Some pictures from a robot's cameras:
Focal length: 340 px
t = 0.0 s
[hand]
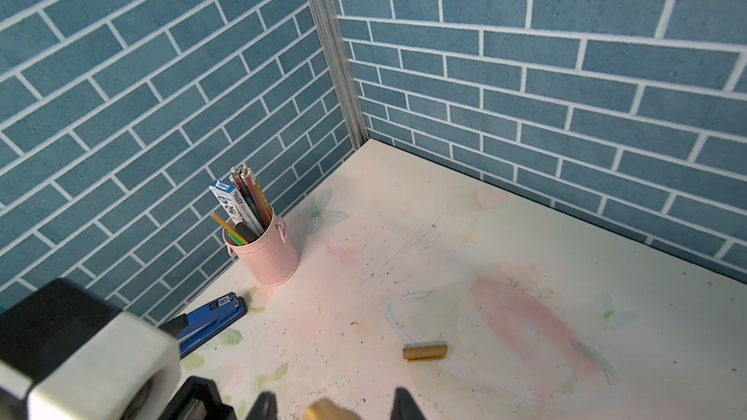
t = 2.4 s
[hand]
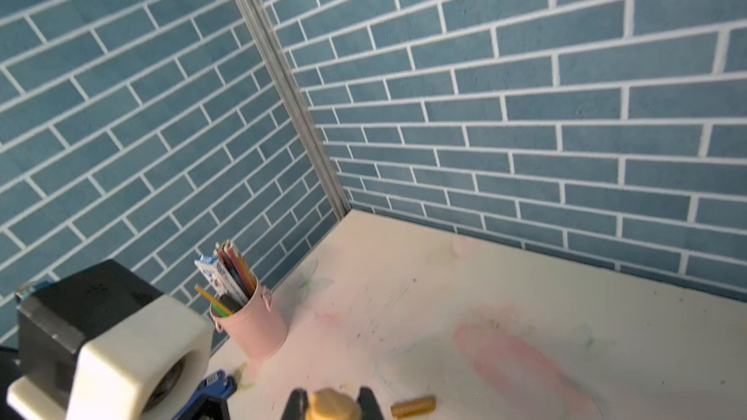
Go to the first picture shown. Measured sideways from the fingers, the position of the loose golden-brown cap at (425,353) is 5.2 inches right.
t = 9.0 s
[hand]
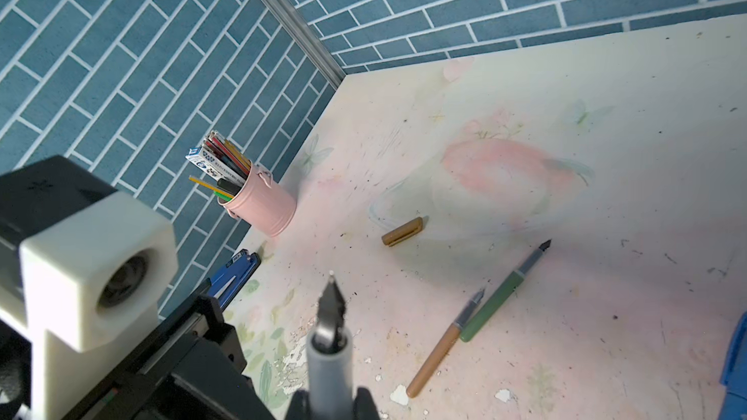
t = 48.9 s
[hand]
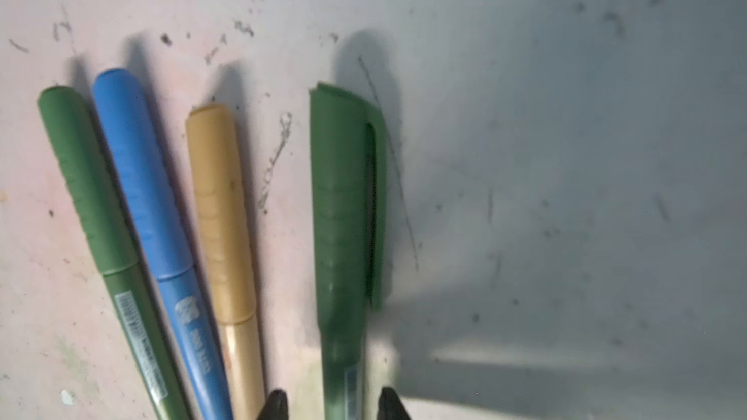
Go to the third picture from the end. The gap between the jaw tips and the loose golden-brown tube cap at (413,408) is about 16.0 inches.
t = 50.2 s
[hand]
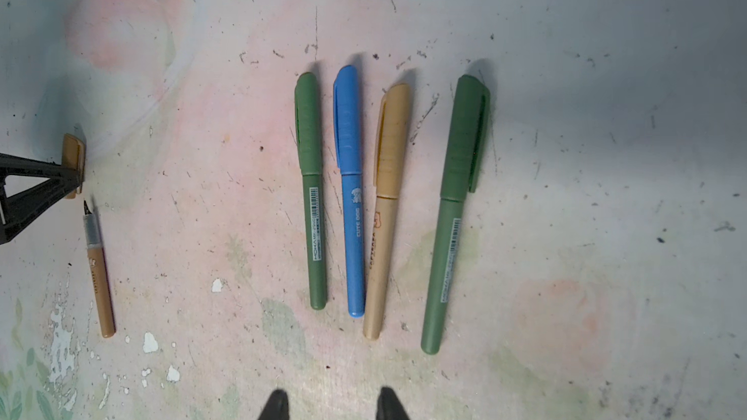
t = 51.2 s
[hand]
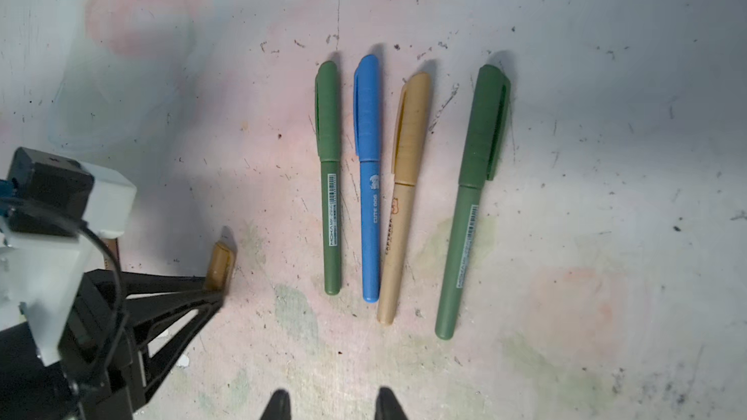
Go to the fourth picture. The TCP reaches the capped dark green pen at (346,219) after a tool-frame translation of 0.2 inches right, 2.0 inches up and 0.3 inches forward.
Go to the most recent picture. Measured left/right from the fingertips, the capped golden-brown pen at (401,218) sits 1.7 inches right.
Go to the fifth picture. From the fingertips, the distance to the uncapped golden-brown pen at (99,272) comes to 12.3 inches.
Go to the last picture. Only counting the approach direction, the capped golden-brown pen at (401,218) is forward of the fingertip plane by 4.4 inches.
